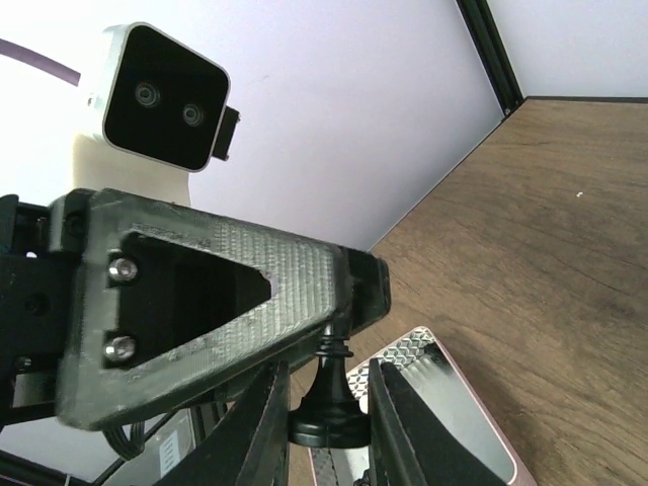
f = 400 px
closer one (the spot at (92, 334), the spot at (356, 337)):
The spot at (92, 334).
the spot at (265, 93) camera range:
56.7 cm.
the spot at (157, 173) z distance from camera:
14.9 cm.
depth at the spot at (95, 80):
13.0 cm.
depth of the spot at (280, 446):
8.0 cm.
the spot at (95, 163) camera depth:
13.6 cm.
spatial distance the spot at (95, 163) to the spot at (157, 173):
2.1 cm.
